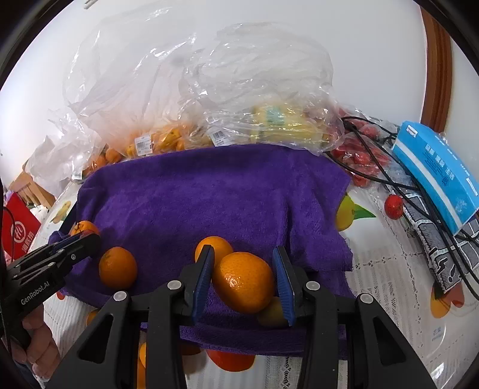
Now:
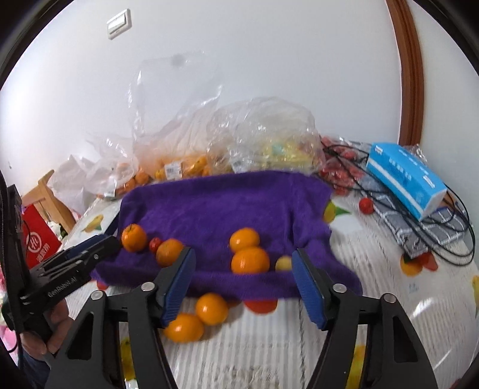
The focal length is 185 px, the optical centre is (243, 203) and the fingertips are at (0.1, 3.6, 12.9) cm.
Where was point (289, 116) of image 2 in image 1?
[292, 63]
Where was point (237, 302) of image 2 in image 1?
[195, 351]
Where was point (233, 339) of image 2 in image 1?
out of view
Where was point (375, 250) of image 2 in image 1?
[403, 278]
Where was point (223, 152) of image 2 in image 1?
[199, 118]
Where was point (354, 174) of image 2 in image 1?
[378, 158]
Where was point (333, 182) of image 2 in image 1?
[350, 167]
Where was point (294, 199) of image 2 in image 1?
[294, 188]
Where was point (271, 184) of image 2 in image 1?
[262, 164]
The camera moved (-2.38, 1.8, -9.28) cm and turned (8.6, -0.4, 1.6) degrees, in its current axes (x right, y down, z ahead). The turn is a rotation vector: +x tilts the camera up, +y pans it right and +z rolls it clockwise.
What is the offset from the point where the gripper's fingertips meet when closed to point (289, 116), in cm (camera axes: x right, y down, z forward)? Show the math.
Same point in image 1: (292, 63)
Lens distortion: too large to triangulate
Estimated depth ~ 20.7 cm
Right of the camera ~ 5.7 cm
Down from the camera ~ -10.9 cm
Offset = (right, down, depth) - fingertips = (5.7, -10.9, 20.7) - (0.1, 3.6, 12.9) = (5.6, -14.5, 7.8) cm
Would closing now pinch that exact spot? no
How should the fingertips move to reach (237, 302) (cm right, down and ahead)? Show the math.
Same point in image 1: (195, 351)
Lens distortion: too large to triangulate
Estimated depth ~ 18.1 cm
Right of the camera ~ -0.7 cm
Down from the camera ~ 10.8 cm
Offset = (right, down, depth) - fingertips = (-0.7, 10.8, 18.1) - (0.1, 3.6, 12.9) = (-0.8, 7.2, 5.2) cm
Would closing now pinch that exact spot? no
